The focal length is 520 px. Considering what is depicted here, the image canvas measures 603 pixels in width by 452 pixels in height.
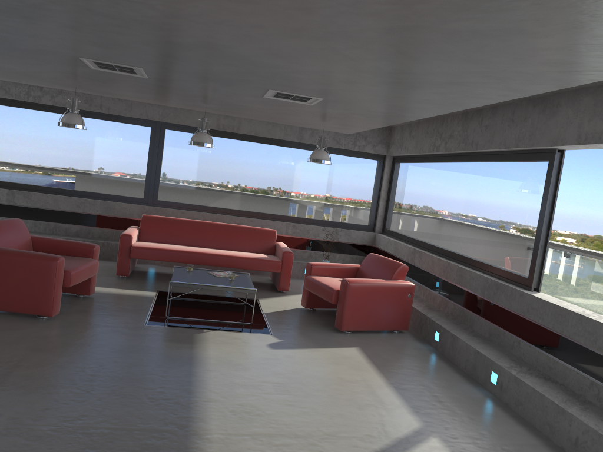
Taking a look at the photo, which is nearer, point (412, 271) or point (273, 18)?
point (273, 18)

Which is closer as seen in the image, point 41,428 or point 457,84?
point 41,428

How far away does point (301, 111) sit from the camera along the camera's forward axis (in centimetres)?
656

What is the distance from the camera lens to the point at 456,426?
13.8 ft

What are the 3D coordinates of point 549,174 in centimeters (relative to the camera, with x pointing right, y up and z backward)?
(257, 53, -542)

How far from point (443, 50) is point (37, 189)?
7.97 metres

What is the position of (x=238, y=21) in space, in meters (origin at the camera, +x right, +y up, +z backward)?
(-0.36, 1.16, -2.96)

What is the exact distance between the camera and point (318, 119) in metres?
7.21

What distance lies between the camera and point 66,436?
3.30 m

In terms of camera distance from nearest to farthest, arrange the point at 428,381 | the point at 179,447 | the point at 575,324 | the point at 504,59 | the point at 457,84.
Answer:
the point at 504,59 < the point at 179,447 < the point at 457,84 < the point at 575,324 < the point at 428,381

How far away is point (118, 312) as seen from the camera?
6009 millimetres

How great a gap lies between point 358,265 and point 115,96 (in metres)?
4.37

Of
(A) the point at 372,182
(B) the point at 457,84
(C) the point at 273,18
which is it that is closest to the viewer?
(C) the point at 273,18

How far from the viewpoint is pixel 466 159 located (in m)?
7.16

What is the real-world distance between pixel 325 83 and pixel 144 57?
5.07 feet

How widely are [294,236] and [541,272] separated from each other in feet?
16.5

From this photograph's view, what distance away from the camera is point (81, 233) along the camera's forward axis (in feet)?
29.6

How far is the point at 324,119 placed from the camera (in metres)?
7.11

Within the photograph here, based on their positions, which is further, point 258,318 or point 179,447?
point 258,318

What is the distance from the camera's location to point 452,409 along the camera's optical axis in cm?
454

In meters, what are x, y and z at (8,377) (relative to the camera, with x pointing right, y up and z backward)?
(-2.25, -1.16, -4.00)

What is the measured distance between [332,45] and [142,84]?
3.57 meters

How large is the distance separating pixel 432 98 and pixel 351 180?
18.0 ft
